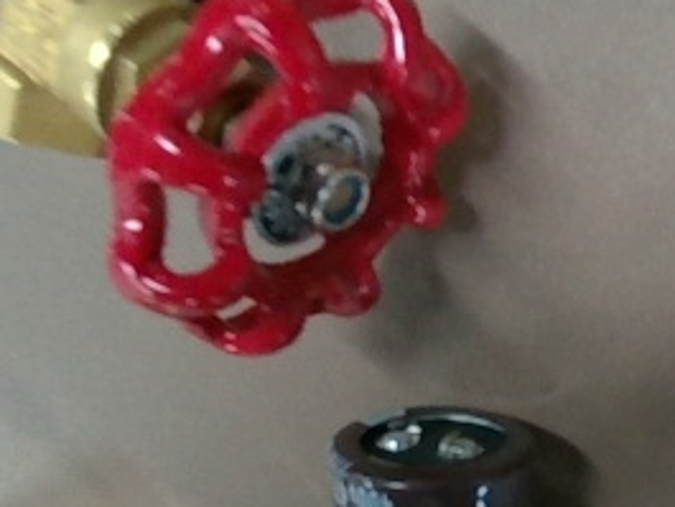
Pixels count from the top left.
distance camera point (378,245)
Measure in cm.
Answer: approximately 13.7 centimetres
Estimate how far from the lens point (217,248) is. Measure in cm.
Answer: approximately 11.6 centimetres
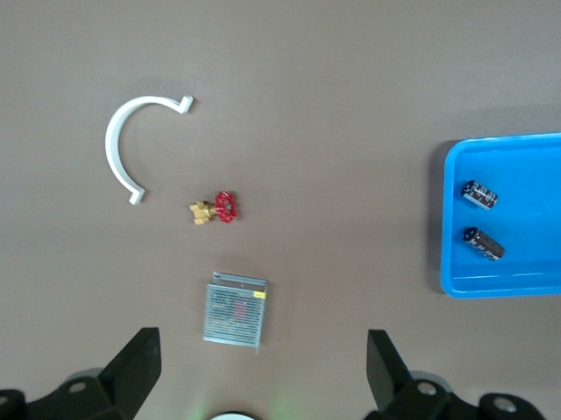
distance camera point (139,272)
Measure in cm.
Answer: approximately 63.8 centimetres
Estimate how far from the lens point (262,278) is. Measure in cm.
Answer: approximately 62.6 centimetres
